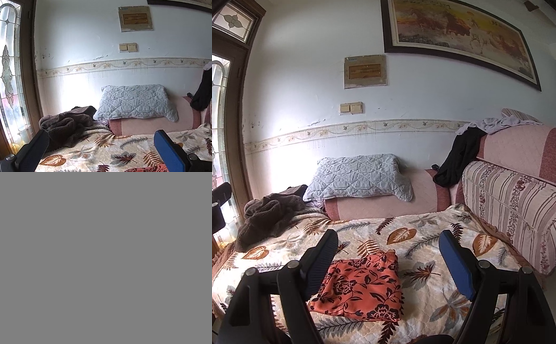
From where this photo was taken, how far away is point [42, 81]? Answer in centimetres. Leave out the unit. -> 137.2
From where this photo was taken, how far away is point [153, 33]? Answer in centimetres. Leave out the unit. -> 110.0
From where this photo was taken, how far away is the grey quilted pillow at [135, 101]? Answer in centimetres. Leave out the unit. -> 91.1
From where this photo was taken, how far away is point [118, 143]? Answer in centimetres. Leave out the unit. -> 78.4
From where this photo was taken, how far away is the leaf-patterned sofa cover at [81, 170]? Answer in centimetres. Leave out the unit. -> 51.7
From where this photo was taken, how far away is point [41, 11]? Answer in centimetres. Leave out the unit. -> 122.3
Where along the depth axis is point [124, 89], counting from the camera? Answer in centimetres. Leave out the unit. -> 110.4
